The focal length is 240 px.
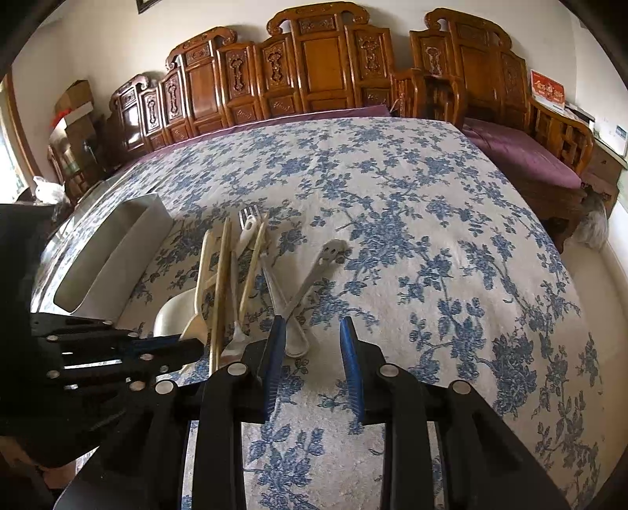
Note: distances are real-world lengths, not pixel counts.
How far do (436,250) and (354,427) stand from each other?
169 millimetres

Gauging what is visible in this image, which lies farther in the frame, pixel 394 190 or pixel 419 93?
pixel 419 93

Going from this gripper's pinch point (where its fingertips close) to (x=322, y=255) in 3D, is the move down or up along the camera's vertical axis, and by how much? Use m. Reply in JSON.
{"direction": "up", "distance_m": 0.045}

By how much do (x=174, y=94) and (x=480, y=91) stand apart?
5.726 ft

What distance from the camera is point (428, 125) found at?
0.454 m

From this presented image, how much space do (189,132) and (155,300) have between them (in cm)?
142.6

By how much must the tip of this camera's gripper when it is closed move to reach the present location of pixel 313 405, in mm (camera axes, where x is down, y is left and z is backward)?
(55, 1, -10)

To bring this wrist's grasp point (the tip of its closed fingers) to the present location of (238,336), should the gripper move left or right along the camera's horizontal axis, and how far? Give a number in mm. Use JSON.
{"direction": "left", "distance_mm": 59}

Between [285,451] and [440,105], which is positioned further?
[440,105]

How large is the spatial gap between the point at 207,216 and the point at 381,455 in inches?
12.95

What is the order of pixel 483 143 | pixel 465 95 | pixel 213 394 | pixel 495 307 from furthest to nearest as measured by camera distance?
pixel 483 143
pixel 465 95
pixel 495 307
pixel 213 394

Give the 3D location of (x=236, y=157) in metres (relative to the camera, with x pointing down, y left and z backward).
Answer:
(-0.221, 0.156, -0.444)

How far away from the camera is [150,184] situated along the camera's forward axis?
1.532ft

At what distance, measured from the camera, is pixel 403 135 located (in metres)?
0.413

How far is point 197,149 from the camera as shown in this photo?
57.0cm

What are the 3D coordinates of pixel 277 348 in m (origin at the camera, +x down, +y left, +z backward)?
(0.035, 0.015, -0.098)

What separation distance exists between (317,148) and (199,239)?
26.9 cm

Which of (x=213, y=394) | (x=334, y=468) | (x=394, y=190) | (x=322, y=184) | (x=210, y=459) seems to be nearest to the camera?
(x=210, y=459)

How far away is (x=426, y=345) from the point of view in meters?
0.152

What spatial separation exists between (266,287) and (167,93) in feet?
5.433

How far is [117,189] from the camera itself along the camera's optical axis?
1.792 ft

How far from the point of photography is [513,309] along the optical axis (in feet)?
0.498

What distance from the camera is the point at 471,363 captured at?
135mm

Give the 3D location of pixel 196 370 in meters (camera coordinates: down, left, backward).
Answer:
(0.084, 0.092, -0.163)

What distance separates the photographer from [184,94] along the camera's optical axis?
1.046 m

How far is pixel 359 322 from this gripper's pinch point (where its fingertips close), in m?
0.057

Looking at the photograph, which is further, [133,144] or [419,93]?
[133,144]
